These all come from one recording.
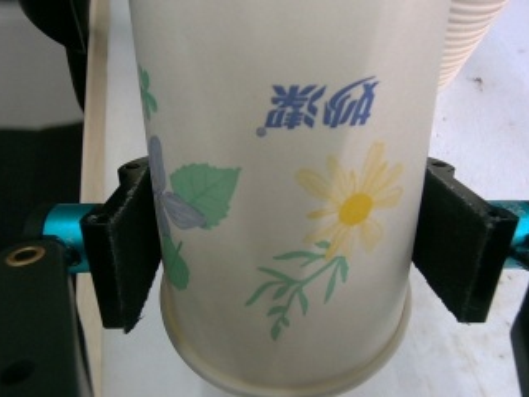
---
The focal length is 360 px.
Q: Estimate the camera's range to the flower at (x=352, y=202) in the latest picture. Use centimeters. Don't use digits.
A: Seven centimetres
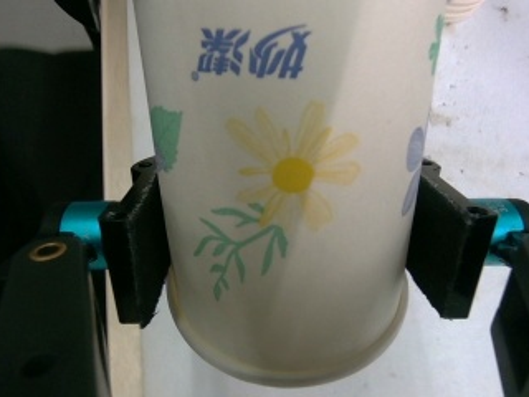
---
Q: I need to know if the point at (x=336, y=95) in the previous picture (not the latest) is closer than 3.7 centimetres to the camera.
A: No
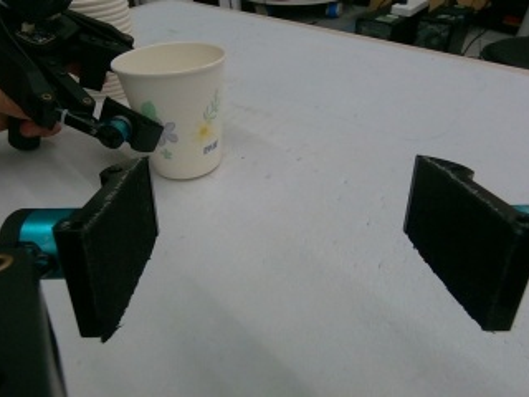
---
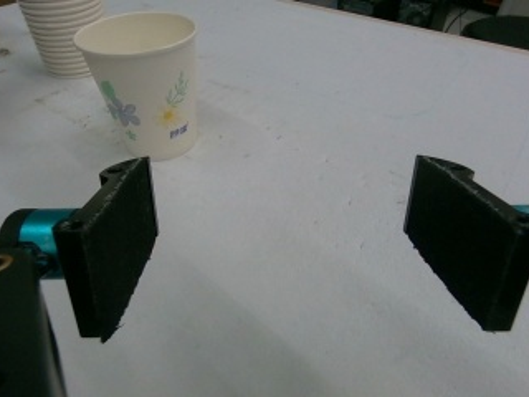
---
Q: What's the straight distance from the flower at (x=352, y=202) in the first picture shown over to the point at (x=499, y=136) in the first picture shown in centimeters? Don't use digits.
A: Twenty-two centimetres
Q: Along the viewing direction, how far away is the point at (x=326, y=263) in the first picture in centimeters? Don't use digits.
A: Eight centimetres
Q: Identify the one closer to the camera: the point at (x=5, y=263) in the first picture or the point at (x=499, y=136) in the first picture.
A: The point at (x=5, y=263) in the first picture
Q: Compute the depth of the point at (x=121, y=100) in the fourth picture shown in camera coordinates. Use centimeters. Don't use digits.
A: Twenty-one centimetres
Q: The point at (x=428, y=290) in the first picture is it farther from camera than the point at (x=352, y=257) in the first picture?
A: Yes
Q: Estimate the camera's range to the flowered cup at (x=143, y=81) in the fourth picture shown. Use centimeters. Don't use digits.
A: Twenty centimetres
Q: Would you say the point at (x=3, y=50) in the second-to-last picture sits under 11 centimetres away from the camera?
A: No
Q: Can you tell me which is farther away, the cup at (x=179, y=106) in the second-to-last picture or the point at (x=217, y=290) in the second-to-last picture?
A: The cup at (x=179, y=106) in the second-to-last picture
